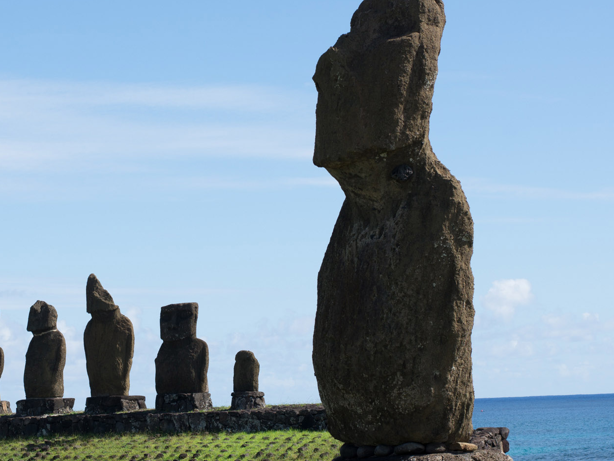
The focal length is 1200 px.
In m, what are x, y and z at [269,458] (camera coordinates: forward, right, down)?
(28.98, -0.91, 5.47)

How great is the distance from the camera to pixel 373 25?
13.6 m

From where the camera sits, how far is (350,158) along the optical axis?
13.3 metres

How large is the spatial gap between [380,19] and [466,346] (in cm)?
372

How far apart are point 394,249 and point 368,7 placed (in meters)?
2.80

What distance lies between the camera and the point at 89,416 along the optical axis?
36.7m

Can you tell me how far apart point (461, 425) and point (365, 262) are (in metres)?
2.02

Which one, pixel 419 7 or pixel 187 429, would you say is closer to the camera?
pixel 419 7

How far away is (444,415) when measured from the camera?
1294 cm

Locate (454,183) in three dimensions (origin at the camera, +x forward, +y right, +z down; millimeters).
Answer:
(13199, 1582, -511)

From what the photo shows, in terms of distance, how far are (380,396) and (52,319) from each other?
29598 mm

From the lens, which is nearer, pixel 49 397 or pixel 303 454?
pixel 303 454

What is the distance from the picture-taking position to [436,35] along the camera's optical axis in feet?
43.9

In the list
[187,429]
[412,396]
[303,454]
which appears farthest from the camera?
[187,429]

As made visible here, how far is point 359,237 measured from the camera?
1361 cm

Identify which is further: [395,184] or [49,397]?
[49,397]

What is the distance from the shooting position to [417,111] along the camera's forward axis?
1311 centimetres

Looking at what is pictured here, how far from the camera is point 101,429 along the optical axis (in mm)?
36242

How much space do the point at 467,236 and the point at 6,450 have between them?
2506 centimetres

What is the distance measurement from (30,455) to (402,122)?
23.5 metres

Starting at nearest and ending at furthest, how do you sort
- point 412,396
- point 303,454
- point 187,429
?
1. point 412,396
2. point 303,454
3. point 187,429

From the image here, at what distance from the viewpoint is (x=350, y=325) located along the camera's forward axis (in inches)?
526

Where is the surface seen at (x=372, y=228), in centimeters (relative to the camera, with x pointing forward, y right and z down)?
(1351, 72, -2)
